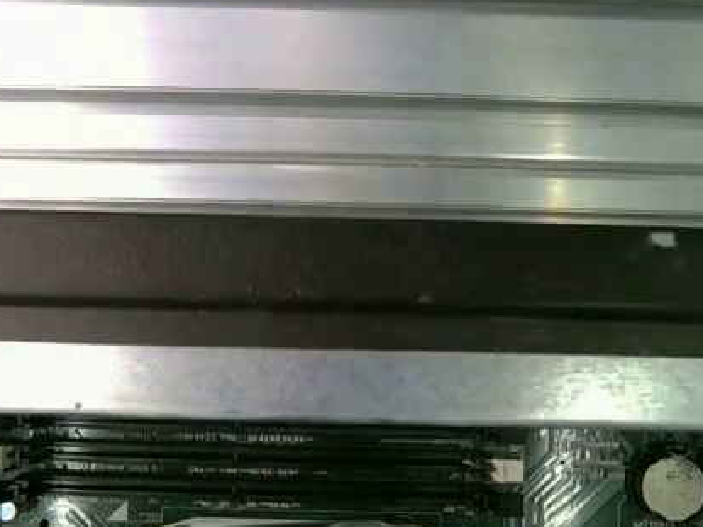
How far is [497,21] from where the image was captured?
249mm

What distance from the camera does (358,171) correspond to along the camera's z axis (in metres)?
0.245

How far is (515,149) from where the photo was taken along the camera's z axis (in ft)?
0.812

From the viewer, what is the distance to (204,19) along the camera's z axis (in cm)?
24.3

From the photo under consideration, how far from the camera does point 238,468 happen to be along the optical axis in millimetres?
200

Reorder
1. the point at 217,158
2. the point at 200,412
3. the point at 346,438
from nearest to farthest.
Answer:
the point at 200,412 → the point at 346,438 → the point at 217,158

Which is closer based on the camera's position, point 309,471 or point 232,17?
point 309,471

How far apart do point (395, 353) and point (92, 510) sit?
0.174m

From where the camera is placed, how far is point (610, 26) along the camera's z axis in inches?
9.89

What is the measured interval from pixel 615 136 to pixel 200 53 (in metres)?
0.152

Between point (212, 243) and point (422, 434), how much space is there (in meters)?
0.156

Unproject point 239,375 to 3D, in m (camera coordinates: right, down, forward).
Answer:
(-0.010, 0.010, 0.059)

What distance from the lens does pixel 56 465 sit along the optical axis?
0.197 meters

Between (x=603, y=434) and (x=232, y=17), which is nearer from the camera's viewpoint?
(x=603, y=434)

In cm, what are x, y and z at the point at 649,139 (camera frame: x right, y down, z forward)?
(10.8, -4.4, 25.1)

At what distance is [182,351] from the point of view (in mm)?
59

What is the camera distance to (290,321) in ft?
0.198

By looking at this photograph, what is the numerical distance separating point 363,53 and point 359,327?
201mm

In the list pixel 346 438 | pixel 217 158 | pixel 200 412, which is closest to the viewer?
pixel 200 412

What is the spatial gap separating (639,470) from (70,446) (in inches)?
6.85

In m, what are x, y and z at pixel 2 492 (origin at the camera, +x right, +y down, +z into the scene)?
(-0.100, 0.066, 0.184)

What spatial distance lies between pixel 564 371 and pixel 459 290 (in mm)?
12

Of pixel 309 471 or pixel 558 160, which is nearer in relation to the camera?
pixel 309 471
